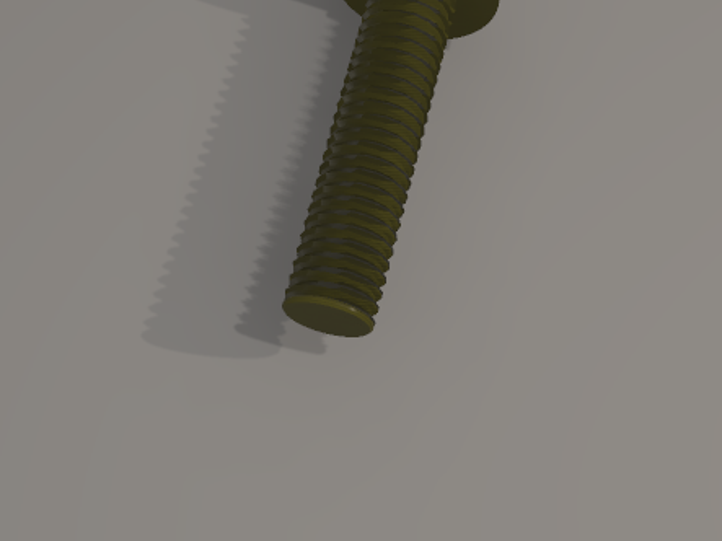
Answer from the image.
What is the distance between the camera and point (181, 347)? Roughly is fine. Spell it out.
=> twenty-four centimetres
What's the distance from my viewpoint to the bolt at (387, 105)? Roughly is fine. Spell it out.
=> twenty-three centimetres
Find the depth of point (240, 132). Roughly is fine. Spell it out.
=> twenty-five centimetres
